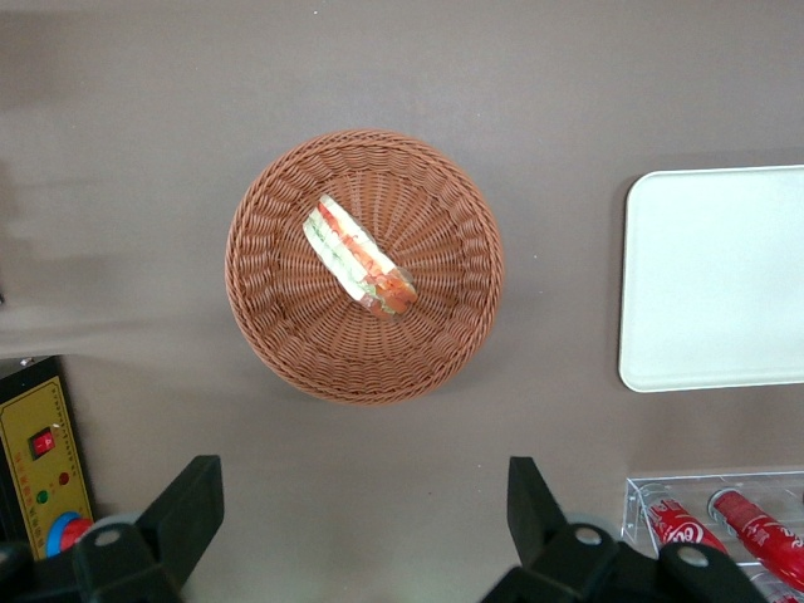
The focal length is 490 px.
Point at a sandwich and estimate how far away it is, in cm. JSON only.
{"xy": [358, 255], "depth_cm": 45.9}
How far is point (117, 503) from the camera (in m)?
0.620
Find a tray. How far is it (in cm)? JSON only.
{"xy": [716, 278], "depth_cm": 58.0}
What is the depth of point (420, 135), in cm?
53.8
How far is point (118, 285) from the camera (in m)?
0.562
